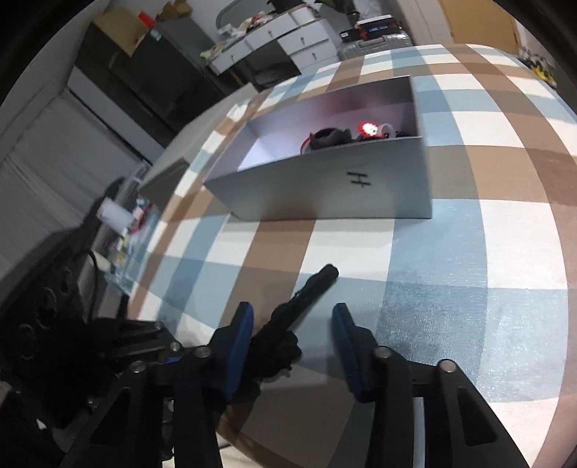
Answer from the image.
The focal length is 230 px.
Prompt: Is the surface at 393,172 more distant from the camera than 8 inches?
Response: no

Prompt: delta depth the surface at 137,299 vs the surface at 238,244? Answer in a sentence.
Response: The depth of the surface at 137,299 minus the depth of the surface at 238,244 comes out to 3 inches.

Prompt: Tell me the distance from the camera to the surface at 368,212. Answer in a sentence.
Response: Along the camera's viewing axis, the surface at 368,212 is 6 inches out.

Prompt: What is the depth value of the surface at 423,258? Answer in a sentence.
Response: The surface at 423,258 is at a depth of 5 inches.

